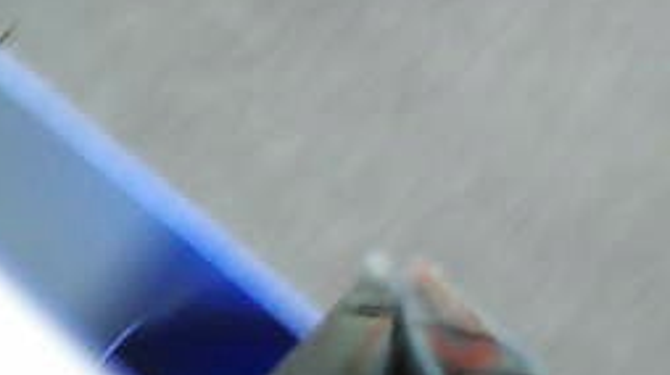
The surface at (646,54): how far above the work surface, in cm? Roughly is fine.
approximately 0 cm
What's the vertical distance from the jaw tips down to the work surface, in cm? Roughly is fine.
approximately 23 cm
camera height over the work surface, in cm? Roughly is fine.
approximately 36 cm
